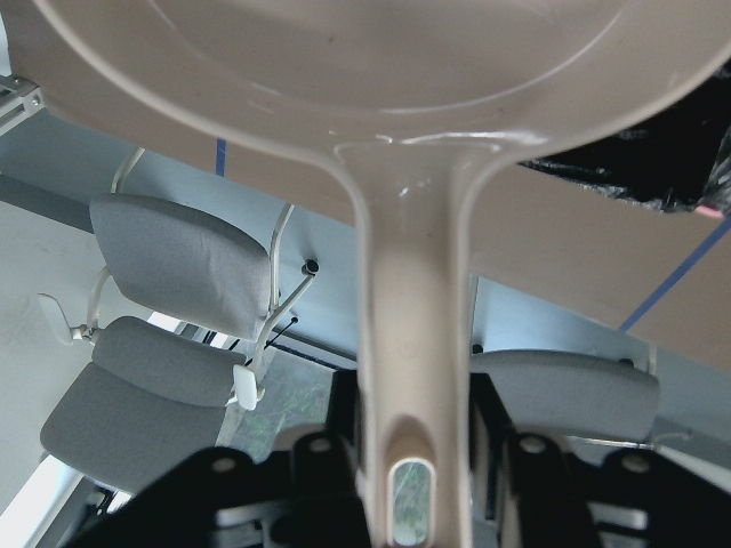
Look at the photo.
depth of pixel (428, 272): 14 cm.
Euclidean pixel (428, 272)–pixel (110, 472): 151 cm.
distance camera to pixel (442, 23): 17 cm.
